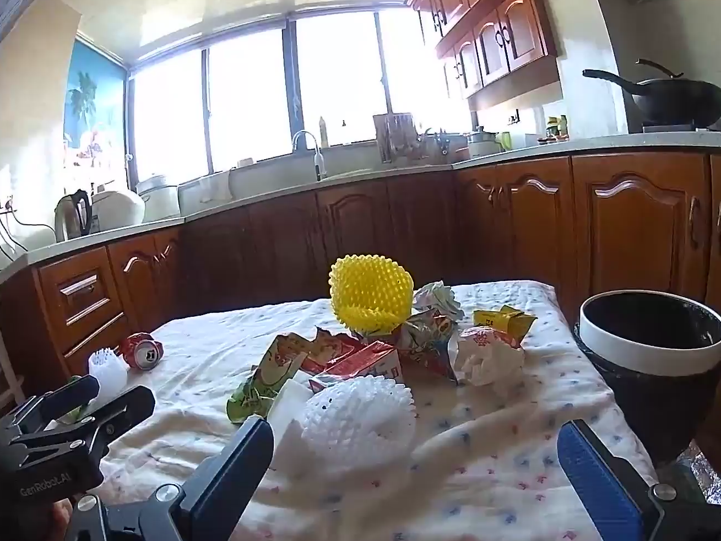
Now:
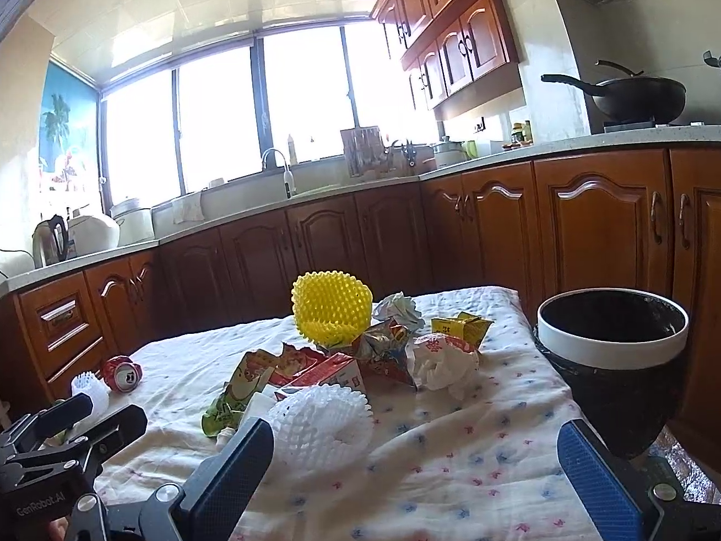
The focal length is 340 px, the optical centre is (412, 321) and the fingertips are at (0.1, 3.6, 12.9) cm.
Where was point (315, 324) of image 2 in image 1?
[354, 310]
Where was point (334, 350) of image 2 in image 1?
[372, 338]
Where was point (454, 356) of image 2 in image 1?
[502, 351]
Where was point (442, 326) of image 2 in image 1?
[485, 319]
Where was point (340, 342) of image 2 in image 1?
[378, 330]
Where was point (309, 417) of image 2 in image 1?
[354, 411]
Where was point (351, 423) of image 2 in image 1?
[393, 418]
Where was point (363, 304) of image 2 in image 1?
[405, 291]
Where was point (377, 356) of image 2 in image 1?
[418, 347]
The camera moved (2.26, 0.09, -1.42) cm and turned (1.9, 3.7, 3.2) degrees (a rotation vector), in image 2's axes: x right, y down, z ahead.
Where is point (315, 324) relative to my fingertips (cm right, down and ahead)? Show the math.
Match in image 1: (354, 310)
Lens distortion: too large to triangulate
Depth: about 35.0 cm
Right of the camera: about -10.3 cm
Down from the camera: about 0.3 cm
From the fingertips = (right, down, depth) - fingertips = (-10.3, 0.3, 35.0) - (0.1, 3.6, 12.9) = (-10.4, -3.3, 22.1) cm
Between the fingers? no
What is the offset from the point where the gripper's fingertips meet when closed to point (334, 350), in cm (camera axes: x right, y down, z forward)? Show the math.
Match in image 1: (372, 338)
Lens distortion: too large to triangulate
Depth: about 36.3 cm
Right of the camera: about -8.5 cm
Down from the camera: about 3.1 cm
From the fingertips = (right, down, depth) - fingertips = (-8.5, 3.1, 36.3) - (0.1, 3.6, 12.9) = (-8.6, -0.5, 23.4) cm
Between the fingers? no
